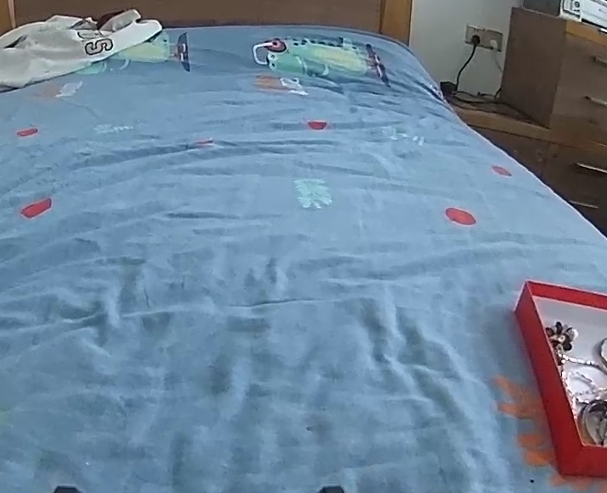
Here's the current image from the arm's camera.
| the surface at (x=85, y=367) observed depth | 36 centimetres |
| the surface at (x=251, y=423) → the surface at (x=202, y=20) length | 172 centimetres |
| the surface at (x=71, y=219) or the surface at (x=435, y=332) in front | the surface at (x=435, y=332) |
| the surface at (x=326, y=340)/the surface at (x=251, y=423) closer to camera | the surface at (x=251, y=423) |
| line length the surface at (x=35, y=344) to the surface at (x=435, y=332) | 34 centimetres |
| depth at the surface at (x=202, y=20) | 174 centimetres |
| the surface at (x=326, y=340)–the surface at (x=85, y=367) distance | 19 centimetres |
